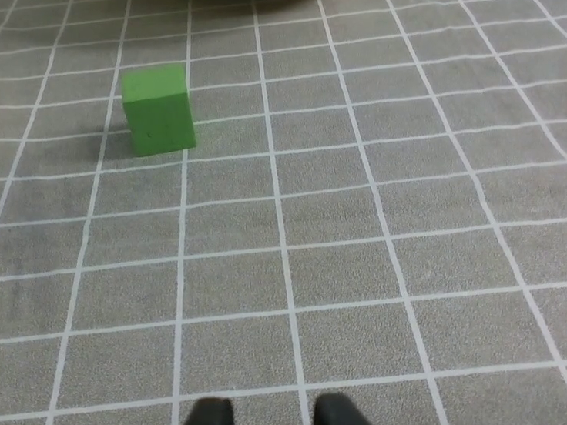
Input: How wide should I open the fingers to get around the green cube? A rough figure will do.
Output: About 3 centimetres.
